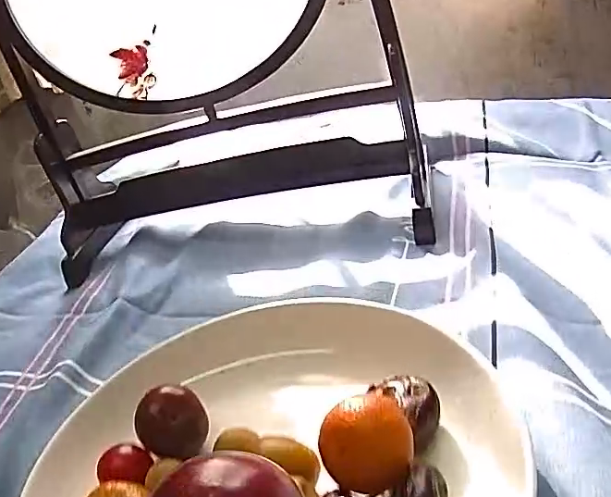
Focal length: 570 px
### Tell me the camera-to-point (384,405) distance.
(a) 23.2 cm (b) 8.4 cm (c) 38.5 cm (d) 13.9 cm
a

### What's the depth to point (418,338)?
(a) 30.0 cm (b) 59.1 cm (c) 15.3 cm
a

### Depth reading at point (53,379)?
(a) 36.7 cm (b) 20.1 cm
a

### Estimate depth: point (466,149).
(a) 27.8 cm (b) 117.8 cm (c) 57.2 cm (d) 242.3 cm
c

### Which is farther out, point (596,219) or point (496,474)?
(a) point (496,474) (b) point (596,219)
b

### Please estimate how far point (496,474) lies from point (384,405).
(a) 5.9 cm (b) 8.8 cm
a

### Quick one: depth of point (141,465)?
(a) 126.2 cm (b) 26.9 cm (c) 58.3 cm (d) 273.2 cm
b

